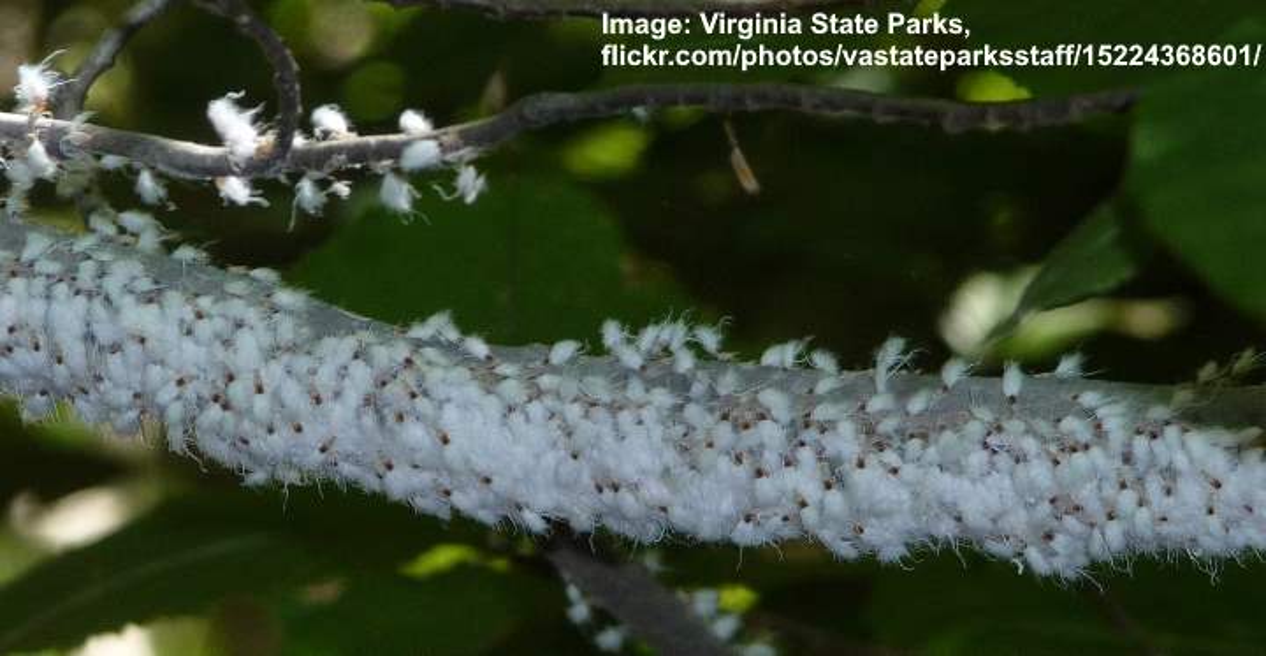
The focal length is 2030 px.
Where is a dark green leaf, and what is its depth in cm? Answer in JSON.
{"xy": [1082, 266], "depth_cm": 28.7}
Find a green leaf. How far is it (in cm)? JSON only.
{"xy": [489, 262], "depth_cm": 37.4}
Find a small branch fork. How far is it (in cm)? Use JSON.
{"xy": [563, 109], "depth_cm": 27.6}
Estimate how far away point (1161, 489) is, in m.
0.259
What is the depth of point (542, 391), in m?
0.270
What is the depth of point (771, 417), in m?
0.267
